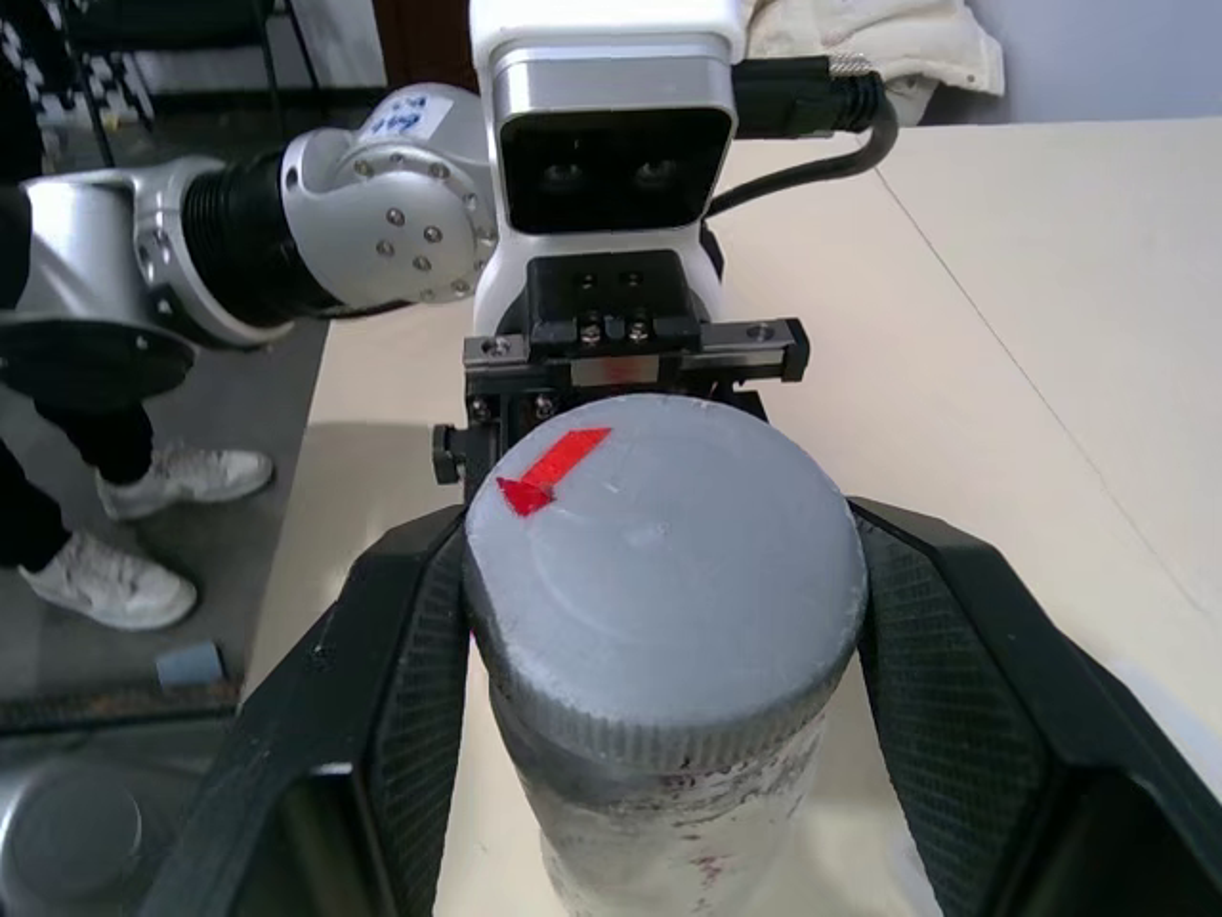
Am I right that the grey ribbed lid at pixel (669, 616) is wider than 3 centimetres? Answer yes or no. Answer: Yes.
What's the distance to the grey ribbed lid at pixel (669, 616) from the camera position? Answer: 0.08 metres.
